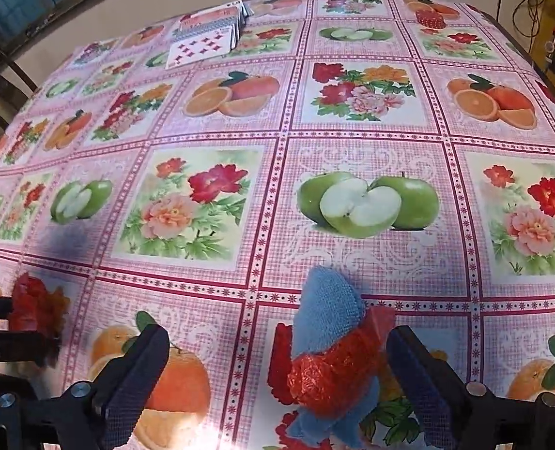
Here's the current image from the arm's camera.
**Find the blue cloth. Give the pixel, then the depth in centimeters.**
(329,304), 11.9 centimeters

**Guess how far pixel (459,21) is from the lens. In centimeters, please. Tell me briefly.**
Estimated at 28.6 centimeters.

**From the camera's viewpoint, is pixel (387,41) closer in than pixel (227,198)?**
no

